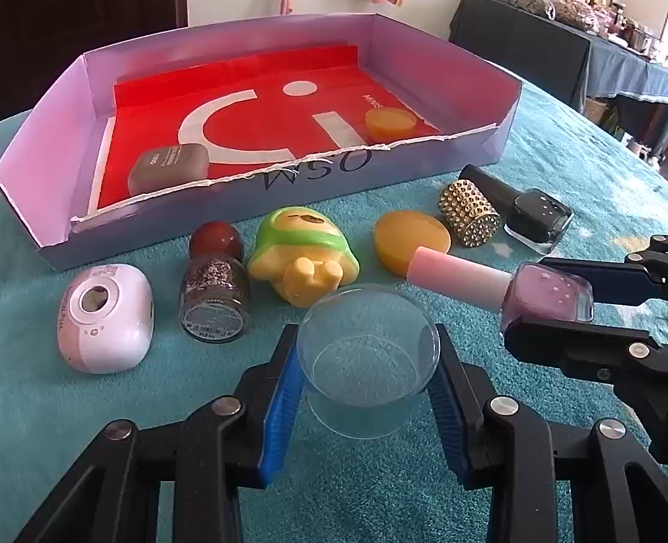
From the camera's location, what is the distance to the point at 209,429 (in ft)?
0.235

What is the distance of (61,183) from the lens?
0.185m

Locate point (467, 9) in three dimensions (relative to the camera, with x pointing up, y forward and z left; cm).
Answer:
(105.0, 114.9, -52.4)

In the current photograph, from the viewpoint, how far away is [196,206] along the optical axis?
0.533ft

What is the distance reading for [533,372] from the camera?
0.139 meters

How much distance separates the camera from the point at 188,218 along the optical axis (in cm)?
16.9

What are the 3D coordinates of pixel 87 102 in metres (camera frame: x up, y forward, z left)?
(0.145, 0.255, 0.227)

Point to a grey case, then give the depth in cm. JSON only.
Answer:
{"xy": [168, 167], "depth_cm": 18.7}

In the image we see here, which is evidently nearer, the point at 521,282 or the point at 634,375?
the point at 634,375

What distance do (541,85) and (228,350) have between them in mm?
1286

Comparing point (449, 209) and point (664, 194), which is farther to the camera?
point (664, 194)

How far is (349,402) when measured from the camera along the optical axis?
0.291ft

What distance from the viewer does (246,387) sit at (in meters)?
0.089

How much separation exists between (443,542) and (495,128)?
22.3 cm

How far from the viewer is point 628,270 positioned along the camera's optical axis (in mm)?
114

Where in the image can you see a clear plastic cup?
(368, 358)

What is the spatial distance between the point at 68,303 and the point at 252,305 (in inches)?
3.25

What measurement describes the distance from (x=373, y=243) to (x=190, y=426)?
0.135 meters
